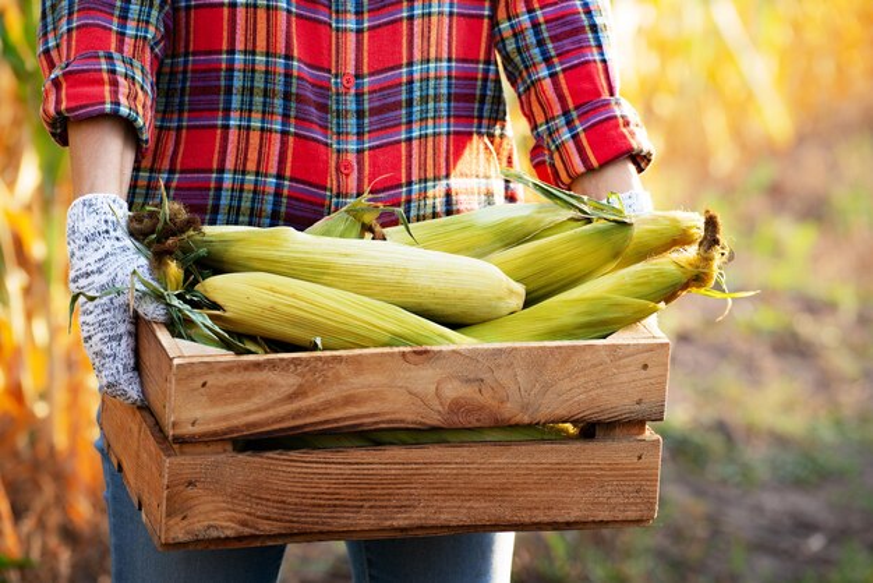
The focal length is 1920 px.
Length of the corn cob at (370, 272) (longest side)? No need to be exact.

1 foot

